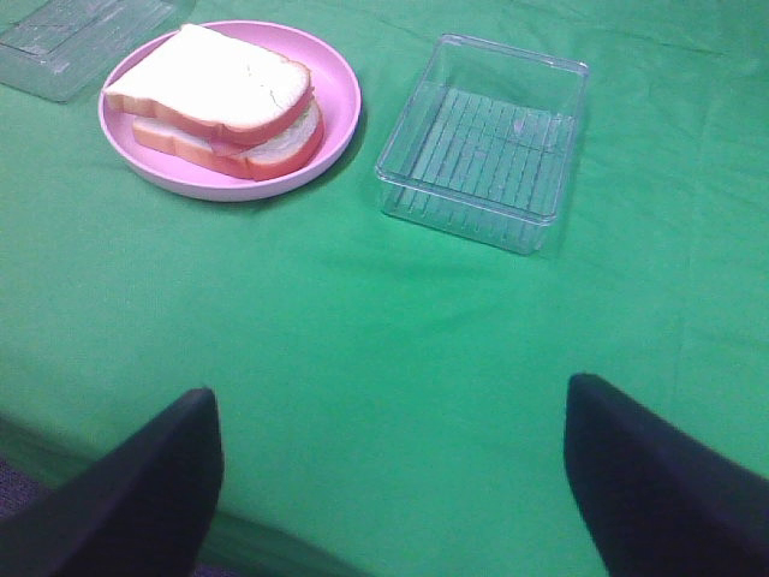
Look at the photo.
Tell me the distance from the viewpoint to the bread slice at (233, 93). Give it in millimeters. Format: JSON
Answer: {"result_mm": 456}
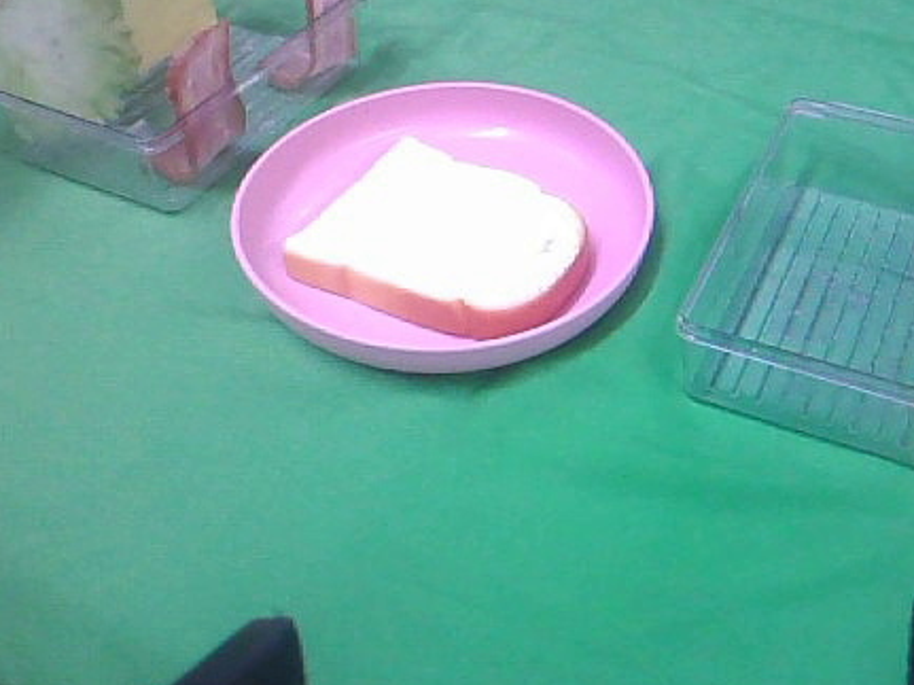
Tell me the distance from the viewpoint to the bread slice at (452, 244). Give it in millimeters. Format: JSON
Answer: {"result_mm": 503}
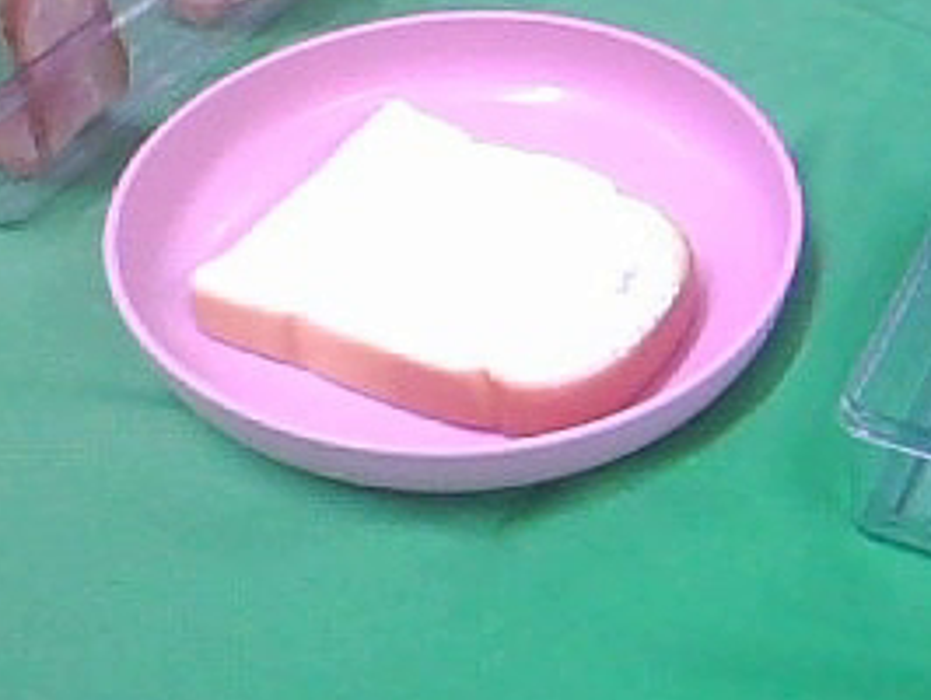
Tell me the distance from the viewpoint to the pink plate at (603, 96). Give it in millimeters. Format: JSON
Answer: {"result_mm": 588}
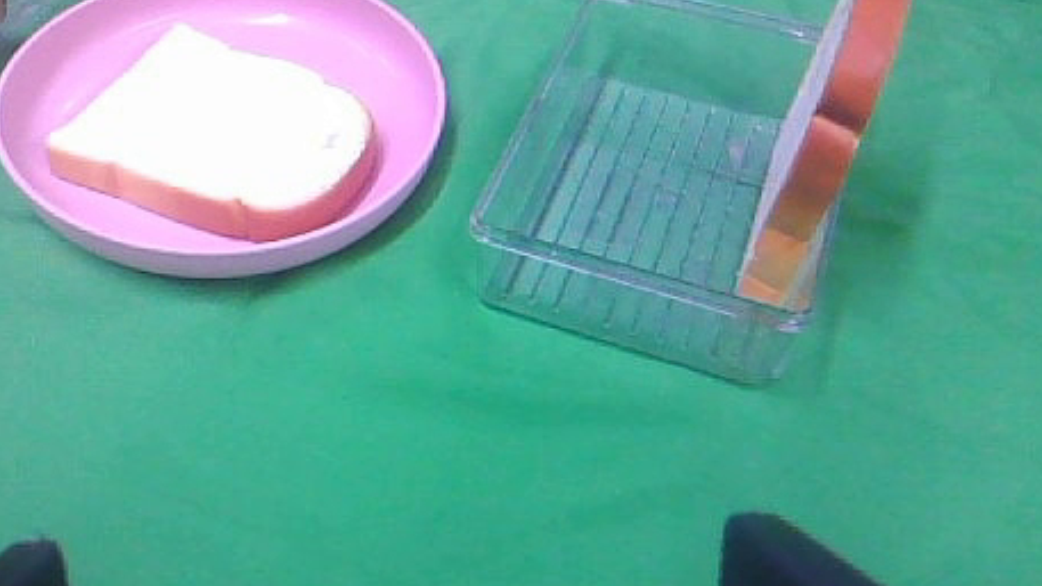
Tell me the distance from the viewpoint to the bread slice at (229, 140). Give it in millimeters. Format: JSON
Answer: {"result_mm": 503}
